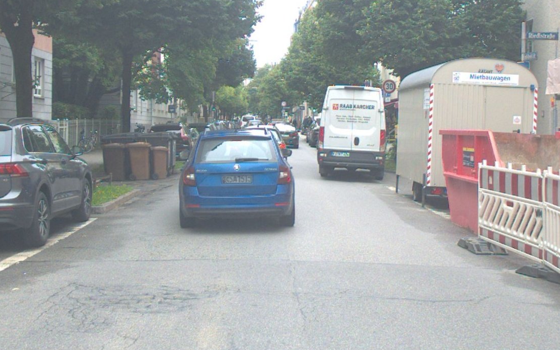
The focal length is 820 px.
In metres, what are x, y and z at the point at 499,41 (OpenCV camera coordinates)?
(8.17, -4.74, 30.49)

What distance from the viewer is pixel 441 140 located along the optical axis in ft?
53.6

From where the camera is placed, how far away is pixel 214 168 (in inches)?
447

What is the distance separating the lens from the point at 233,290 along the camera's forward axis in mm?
7811

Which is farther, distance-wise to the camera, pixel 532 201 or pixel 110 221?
pixel 110 221

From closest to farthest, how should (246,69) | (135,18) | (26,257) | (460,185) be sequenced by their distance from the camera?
(26,257) → (460,185) → (135,18) → (246,69)

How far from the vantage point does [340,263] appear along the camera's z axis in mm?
9296

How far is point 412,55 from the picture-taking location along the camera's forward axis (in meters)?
28.0

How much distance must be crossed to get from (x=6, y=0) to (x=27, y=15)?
0.65m

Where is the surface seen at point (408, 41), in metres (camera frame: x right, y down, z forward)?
(4.42, -4.36, 28.11)

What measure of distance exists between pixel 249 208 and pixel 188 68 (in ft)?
111

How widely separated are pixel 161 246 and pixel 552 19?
2263 centimetres

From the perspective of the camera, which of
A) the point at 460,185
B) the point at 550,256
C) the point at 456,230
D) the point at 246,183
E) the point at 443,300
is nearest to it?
the point at 443,300

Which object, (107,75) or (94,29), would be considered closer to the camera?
(94,29)

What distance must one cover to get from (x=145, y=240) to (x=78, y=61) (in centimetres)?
3658

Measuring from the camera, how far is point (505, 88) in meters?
16.3

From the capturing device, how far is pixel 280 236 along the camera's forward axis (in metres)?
11.5

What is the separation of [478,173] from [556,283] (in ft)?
13.3

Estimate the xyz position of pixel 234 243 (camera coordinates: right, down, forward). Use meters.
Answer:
(-0.60, 0.86, 10.76)

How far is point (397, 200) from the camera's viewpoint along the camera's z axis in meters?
17.7

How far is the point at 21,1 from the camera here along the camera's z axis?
54.9 ft

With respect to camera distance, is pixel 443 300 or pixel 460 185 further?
pixel 460 185

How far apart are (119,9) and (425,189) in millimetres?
12412
